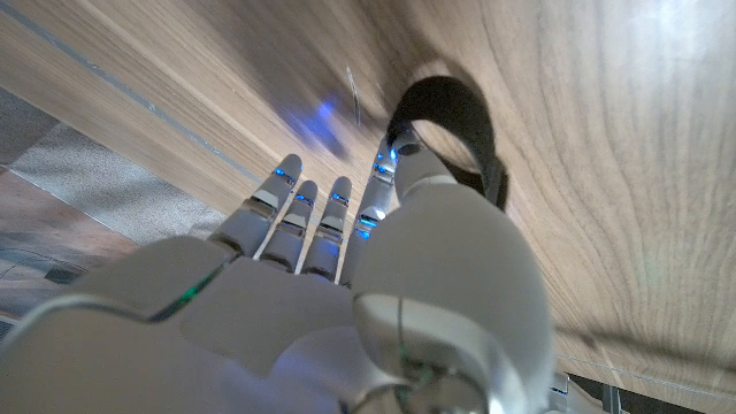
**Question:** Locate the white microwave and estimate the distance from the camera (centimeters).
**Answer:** No white microwave in view, so I can't say.

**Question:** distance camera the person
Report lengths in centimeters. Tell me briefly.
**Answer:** There isn't a person in this view.

